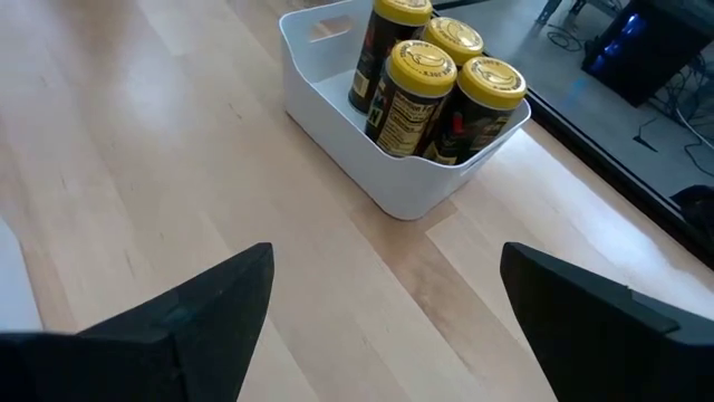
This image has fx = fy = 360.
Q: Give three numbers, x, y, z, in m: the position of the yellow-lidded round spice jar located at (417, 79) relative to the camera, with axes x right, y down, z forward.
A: (0.041, -0.080, 0.240)
